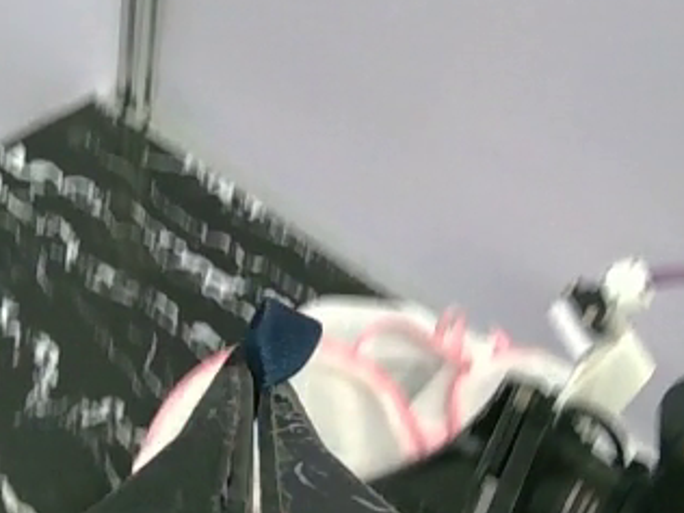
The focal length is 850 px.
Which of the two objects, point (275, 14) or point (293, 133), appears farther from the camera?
point (293, 133)

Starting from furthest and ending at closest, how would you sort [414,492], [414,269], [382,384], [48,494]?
[414,269] → [48,494] → [382,384] → [414,492]

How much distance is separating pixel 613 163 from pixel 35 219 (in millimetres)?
475

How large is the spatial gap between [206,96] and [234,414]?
2.476 ft

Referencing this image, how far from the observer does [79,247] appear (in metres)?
0.709

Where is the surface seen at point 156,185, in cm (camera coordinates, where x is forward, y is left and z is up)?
(78.2, 17.4, 6.7)

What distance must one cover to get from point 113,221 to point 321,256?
189mm

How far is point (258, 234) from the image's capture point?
768mm

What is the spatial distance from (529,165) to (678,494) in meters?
0.410

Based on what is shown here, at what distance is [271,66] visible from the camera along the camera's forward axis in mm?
773

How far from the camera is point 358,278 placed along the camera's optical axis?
76.1 cm

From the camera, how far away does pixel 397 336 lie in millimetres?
646

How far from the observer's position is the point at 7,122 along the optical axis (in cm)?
76.7

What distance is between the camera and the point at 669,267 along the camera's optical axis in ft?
2.171

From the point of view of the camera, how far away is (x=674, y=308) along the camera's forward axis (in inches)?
26.77

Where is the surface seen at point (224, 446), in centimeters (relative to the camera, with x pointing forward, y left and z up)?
(10.5, 1.5, -2.4)

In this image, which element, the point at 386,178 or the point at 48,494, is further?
the point at 386,178

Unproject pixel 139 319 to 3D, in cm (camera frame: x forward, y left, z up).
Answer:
(67.5, 16.5, -5.1)

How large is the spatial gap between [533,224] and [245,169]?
289 mm

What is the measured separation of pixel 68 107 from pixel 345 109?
0.285m

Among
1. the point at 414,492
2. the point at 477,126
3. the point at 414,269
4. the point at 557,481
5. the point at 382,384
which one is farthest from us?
the point at 414,269

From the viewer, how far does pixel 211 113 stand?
2.784ft

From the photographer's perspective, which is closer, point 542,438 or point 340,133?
point 542,438
